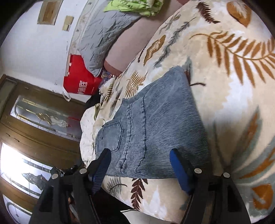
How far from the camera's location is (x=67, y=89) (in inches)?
27.15

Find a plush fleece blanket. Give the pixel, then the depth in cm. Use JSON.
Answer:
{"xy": [223, 82], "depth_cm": 9.9}

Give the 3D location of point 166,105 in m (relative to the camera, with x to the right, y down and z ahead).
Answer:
(0.046, -0.027, 0.172)

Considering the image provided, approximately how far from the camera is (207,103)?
11.9 centimetres

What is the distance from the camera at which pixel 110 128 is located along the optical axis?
36.1 cm

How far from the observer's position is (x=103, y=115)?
1.940 feet

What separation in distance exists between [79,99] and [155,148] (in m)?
1.519

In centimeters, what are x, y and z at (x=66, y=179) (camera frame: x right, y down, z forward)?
(-6.2, 4.9, 6.4)

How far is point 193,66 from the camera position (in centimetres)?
15.2

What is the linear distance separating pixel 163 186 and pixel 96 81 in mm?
872

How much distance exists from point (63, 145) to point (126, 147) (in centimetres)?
122.2

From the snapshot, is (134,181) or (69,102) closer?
(134,181)

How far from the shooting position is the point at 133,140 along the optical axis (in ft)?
0.745

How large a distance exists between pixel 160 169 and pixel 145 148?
0.055m

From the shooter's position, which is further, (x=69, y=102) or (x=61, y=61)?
(x=69, y=102)

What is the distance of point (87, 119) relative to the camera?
769 millimetres

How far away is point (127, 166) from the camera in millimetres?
207

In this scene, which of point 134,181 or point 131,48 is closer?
point 134,181
